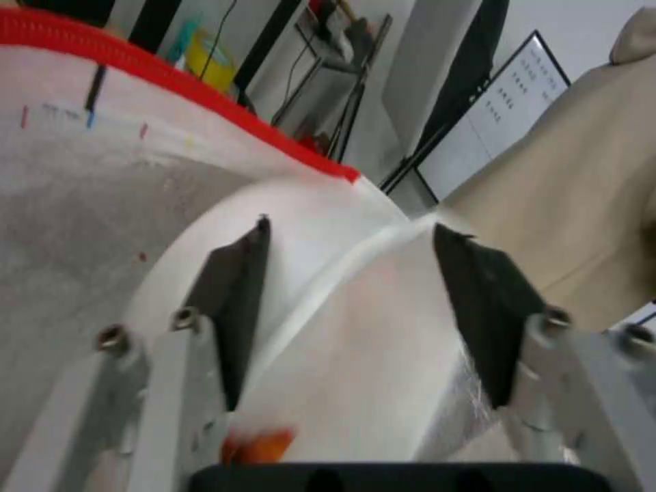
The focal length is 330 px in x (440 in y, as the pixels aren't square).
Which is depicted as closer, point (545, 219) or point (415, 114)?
point (545, 219)

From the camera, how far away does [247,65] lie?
1.252 m

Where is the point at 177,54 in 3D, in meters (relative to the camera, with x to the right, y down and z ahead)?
(-0.395, -0.367, 0.853)

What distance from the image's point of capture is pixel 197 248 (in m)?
0.137

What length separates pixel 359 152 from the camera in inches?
104.25

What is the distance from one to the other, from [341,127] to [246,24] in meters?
1.440

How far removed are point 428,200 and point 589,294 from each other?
6.462 ft

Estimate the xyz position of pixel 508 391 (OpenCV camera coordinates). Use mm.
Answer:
(49, 31, 92)

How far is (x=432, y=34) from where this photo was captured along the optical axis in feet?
4.449

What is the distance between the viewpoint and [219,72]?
2.714ft

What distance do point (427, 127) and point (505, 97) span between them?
91.6 cm

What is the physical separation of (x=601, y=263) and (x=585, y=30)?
1904 millimetres

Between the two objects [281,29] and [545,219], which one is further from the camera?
[281,29]

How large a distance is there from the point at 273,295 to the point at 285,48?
1.544 metres

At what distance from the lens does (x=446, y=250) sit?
0.127 m

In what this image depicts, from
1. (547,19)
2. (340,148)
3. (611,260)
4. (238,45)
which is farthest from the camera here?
(340,148)

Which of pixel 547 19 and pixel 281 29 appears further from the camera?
pixel 547 19

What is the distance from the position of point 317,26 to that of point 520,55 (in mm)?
1174

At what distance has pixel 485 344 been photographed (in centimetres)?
9.9

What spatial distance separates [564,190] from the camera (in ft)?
1.859

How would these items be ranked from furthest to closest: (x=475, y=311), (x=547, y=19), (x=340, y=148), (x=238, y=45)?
(x=340, y=148) → (x=547, y=19) → (x=238, y=45) → (x=475, y=311)

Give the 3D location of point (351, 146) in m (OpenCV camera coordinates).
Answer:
(0.169, -0.585, 2.662)

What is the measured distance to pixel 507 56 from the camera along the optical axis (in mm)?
1994
